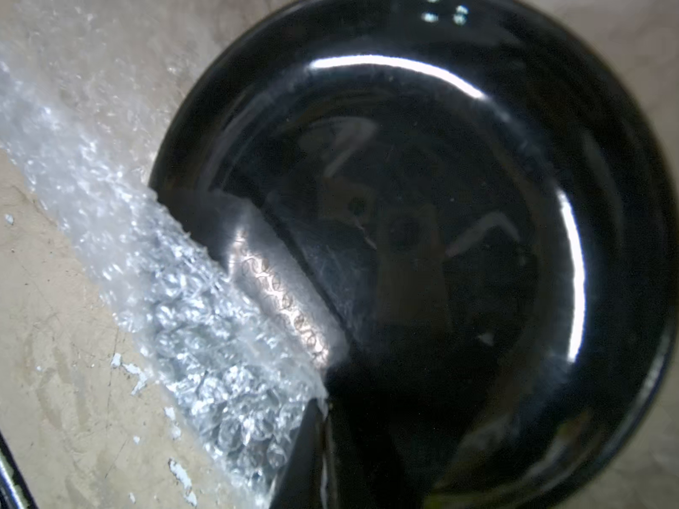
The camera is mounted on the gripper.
(1) Give an estimate of the distance between the point at 59,382 and the wrap seen at 189,316. Answer in a sentence.
Solution: Measured in 3D, the distance from the point at 59,382 to the wrap seen at 189,316 is 3.8 inches.
(2) distance camera the wrap seen at 189,316
Answer in a sentence.
Solution: The wrap seen at 189,316 has a depth from the camera of 4.4 inches.
(3) Give the depth of the point at 125,347 relative to the camera. Answer in a sentence.
Solution: The distance between the lens and the point at 125,347 is 5.0 inches.
(4) How much distance separates the camera from the point at 185,453? Answer in a sentence.
Solution: The depth of the point at 185,453 is 4.8 inches.
(5) How much distance separates the camera from the point at 98,370? Answer in a sentence.
Solution: Along the camera's viewing axis, the point at 98,370 is 5.2 inches out.
(6) I want to know how far the point at 650,102 is from the camera. Answer in a sentence.
Solution: The depth of the point at 650,102 is 3.4 inches.
